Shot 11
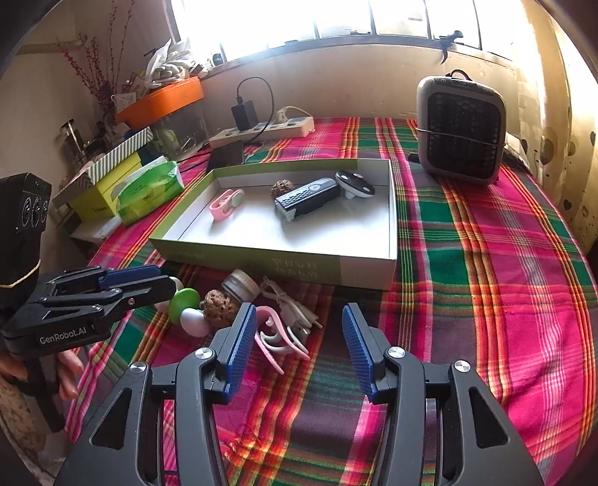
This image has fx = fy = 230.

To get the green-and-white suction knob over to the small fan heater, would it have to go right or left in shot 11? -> Right
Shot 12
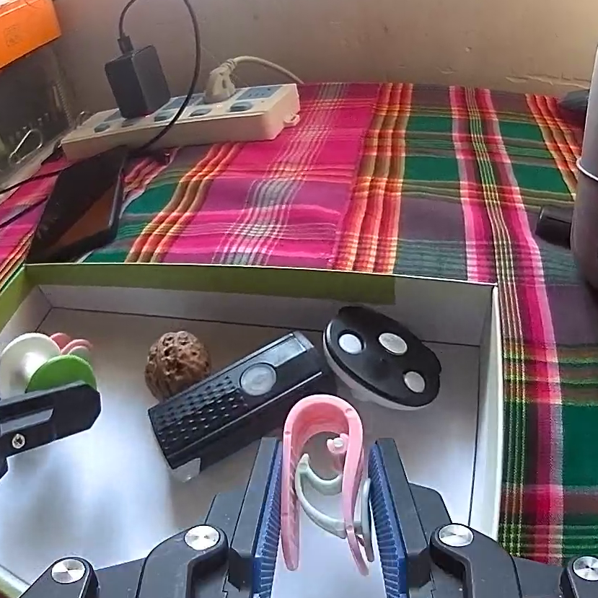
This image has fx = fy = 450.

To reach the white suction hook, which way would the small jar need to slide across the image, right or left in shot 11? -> Right
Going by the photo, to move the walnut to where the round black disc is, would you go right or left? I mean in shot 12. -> Right
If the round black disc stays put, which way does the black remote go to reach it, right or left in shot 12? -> Right
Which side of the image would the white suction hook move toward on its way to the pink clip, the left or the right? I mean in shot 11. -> Left
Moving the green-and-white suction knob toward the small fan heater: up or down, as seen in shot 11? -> Up
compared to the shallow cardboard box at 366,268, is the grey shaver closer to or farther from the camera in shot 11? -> Farther
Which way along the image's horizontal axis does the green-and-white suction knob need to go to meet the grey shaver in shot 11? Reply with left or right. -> Right
